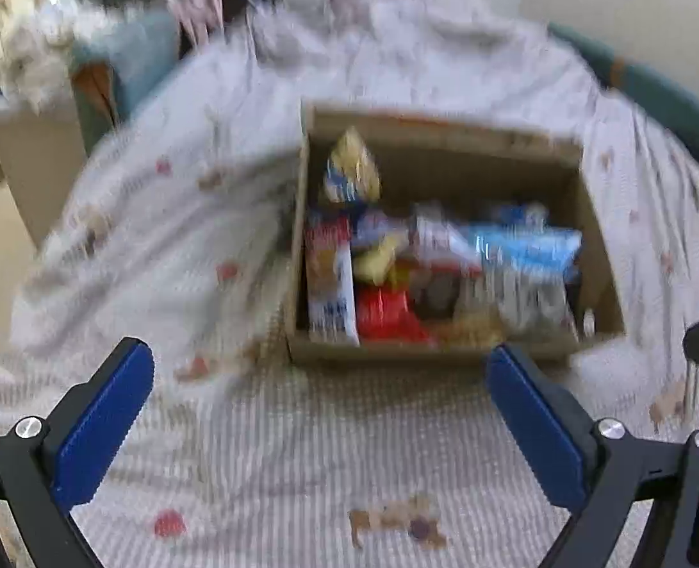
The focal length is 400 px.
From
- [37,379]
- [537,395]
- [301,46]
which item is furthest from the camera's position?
[301,46]

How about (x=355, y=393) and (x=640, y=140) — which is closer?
(x=355, y=393)

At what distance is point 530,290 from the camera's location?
284 millimetres

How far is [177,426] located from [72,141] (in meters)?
0.632

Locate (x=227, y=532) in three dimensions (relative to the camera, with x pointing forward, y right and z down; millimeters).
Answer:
(219, -77, 171)

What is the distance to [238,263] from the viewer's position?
396 mm

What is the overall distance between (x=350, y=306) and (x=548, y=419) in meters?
0.219

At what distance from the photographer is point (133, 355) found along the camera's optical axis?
3.79 inches

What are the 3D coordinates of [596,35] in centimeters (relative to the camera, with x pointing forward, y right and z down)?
(109.8, 100.8, -91.9)

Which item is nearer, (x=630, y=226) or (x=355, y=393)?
(x=355, y=393)

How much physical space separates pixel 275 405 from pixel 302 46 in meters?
0.926

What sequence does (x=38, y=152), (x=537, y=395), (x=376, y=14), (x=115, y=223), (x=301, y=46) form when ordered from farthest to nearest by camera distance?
(x=376, y=14)
(x=301, y=46)
(x=38, y=152)
(x=115, y=223)
(x=537, y=395)

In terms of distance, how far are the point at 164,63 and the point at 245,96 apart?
0.582 feet

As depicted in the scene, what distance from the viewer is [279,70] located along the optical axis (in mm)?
857

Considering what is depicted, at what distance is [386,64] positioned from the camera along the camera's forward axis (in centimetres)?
93.1

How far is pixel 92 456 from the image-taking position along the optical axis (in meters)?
0.071

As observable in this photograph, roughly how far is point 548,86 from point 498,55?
0.314 metres

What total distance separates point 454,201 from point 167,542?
0.407 metres

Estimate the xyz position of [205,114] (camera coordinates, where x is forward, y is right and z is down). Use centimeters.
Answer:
(52.9, -21.7, -25.3)

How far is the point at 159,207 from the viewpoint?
411mm

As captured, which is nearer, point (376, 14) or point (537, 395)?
point (537, 395)

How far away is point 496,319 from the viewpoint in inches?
11.87

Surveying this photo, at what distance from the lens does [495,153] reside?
0.340 meters
